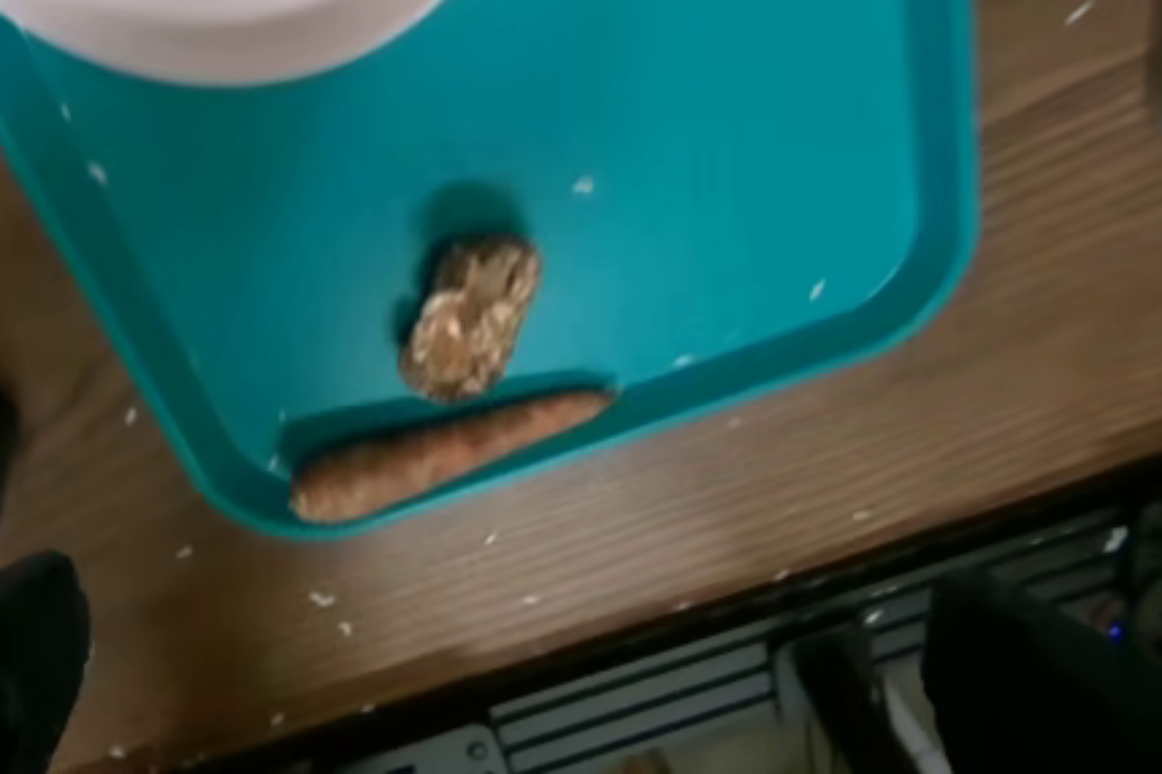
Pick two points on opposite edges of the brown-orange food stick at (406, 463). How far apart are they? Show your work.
Physical span ≈ 12.3 cm
Endpoints: (291, 500), (612, 399)
Span in pixels = √((612 − 291)² + (500 − 399)²) = 337 px
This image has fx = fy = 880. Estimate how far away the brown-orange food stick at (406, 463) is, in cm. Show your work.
Distance = focal length × physical span ÷ span in pixels = 880 × 12.3 ÷ 337 = 32.1 cm
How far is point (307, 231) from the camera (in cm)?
29.6
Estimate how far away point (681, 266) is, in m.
0.326
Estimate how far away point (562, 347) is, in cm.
33.2
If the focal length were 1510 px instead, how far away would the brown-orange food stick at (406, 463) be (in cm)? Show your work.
Distance = focal length × physical span ÷ span in pixels = 1510 × 12.3 ÷ 337 = 55.1 cm
